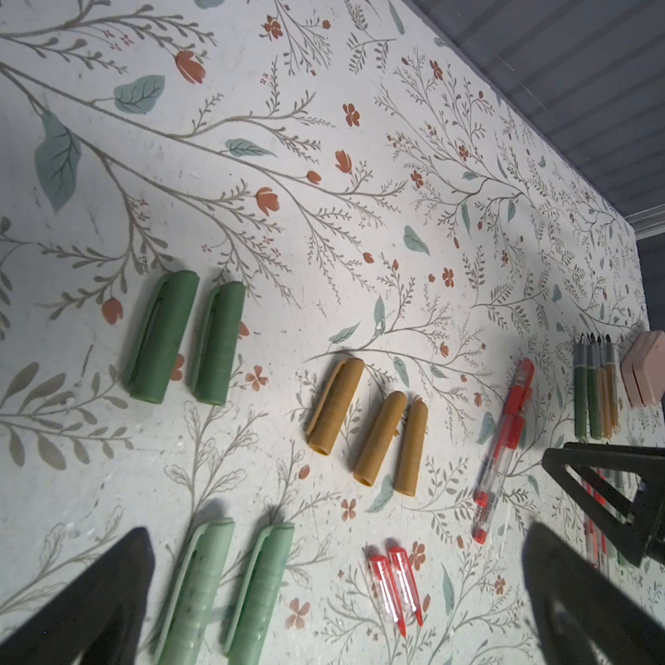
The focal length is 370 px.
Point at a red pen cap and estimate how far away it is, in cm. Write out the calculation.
Location: (377, 562)
Opposite edges: (376, 554), (403, 636)
Apparent span = √((403 − 376)² + (636 − 554)²) = 86 px
Real span ≈ 5.3 cm
Distance from the camera = focal length × real span ÷ apparent span = 370 × 5.3 ÷ 86 = 22.8 cm
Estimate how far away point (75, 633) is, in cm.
6.7
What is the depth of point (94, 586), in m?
0.07
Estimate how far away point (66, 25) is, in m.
0.17
